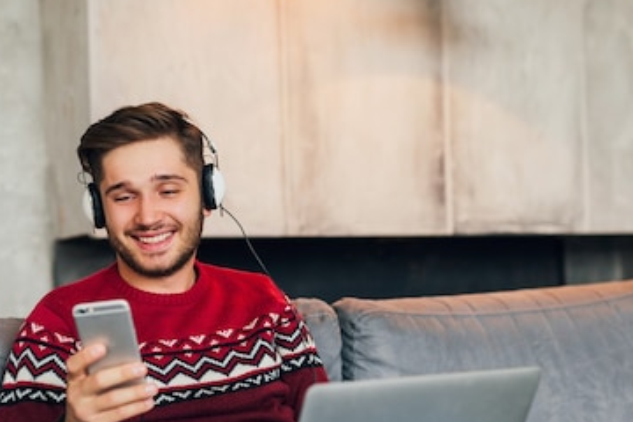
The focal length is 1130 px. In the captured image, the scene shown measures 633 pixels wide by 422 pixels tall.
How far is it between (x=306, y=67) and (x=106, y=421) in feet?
6.88

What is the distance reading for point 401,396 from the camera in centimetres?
133

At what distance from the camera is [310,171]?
11.0 ft

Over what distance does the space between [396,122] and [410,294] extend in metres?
0.76

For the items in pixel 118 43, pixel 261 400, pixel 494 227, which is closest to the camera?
pixel 261 400

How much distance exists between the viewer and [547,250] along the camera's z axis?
14.0 ft

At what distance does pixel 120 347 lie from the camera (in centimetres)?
131

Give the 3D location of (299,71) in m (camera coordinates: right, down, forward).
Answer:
(-0.05, -0.41, 3.34)

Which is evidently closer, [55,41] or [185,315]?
[185,315]

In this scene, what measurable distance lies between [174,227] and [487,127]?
199 centimetres

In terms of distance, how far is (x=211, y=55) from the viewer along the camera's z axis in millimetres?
3208

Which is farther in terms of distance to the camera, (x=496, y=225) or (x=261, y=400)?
(x=496, y=225)

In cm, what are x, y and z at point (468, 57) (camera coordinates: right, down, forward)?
(48, -49, 364)

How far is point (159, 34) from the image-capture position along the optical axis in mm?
3129

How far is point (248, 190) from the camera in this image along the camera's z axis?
323cm

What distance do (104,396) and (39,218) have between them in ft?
6.72

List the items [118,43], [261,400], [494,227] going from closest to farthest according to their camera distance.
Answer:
[261,400], [118,43], [494,227]

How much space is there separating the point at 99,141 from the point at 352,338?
72 centimetres

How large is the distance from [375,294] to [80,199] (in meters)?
1.24

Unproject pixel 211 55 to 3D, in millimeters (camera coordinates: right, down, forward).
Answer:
(-296, -440, 3208)

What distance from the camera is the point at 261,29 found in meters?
3.29

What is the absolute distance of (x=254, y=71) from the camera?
327cm

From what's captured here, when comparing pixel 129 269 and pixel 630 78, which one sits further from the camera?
pixel 630 78
